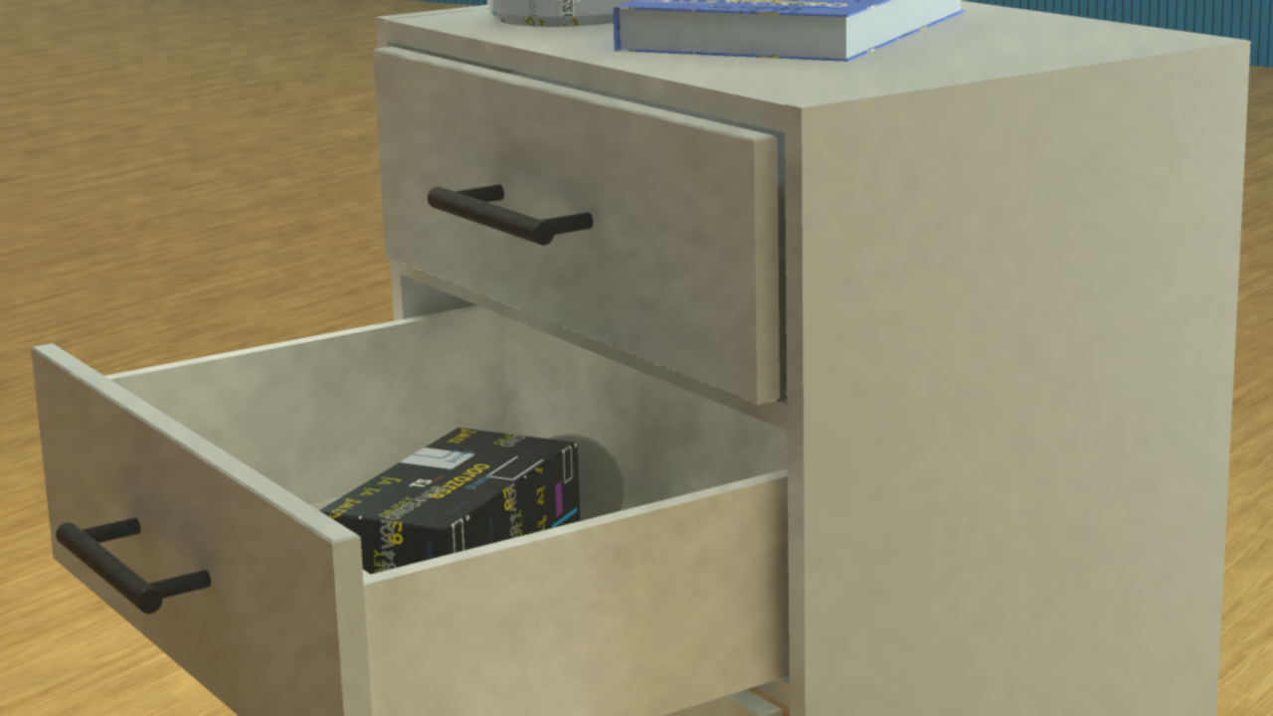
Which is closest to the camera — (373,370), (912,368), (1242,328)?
(912,368)

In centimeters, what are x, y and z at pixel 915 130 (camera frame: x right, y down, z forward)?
(11.7, -9.6, 94.2)

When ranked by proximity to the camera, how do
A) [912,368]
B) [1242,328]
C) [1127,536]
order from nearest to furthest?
[912,368] < [1127,536] < [1242,328]

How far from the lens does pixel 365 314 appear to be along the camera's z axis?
265.3 centimetres

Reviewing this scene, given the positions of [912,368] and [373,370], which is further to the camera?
[373,370]

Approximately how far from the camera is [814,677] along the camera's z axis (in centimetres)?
97.9

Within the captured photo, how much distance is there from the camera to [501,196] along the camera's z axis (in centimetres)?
110.1

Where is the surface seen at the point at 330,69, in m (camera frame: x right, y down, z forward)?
(-0.612, -0.579, 4.480)

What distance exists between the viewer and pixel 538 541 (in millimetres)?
905

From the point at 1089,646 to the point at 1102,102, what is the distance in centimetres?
26.4

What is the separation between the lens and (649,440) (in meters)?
1.154

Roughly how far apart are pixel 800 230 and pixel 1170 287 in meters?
0.225

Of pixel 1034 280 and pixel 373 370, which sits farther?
pixel 373 370

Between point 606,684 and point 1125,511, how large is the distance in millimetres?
284

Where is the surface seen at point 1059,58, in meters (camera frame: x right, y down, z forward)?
(0.192, -0.136, 1.014)

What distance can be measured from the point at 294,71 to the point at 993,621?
3.604m

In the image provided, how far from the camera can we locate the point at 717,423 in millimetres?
1098

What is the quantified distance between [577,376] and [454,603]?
330 mm

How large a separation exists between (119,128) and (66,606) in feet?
7.273

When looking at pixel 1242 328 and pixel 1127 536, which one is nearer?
pixel 1127 536

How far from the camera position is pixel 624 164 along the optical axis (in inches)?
39.53

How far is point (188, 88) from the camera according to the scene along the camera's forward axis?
4301 millimetres

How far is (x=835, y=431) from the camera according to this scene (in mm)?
955
